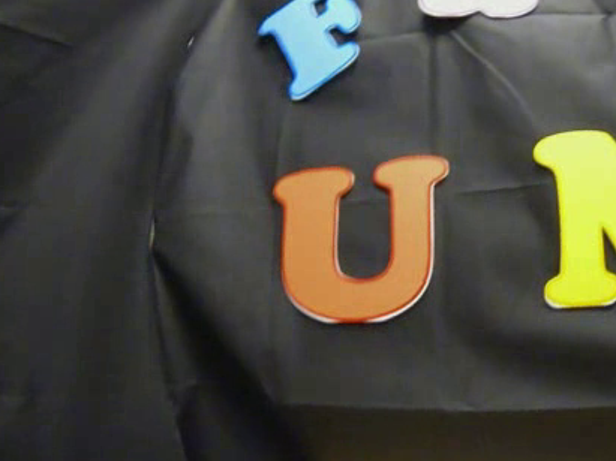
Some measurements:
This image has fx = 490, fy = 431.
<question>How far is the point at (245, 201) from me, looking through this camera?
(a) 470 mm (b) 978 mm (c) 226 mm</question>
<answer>b</answer>
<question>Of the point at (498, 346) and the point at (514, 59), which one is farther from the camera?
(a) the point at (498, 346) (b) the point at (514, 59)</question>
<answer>b</answer>
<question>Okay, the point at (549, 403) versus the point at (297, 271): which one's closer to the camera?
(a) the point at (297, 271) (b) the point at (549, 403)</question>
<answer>b</answer>
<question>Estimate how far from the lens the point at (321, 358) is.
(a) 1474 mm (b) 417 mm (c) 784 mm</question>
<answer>c</answer>
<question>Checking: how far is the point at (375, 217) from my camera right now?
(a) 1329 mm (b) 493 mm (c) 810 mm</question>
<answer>c</answer>
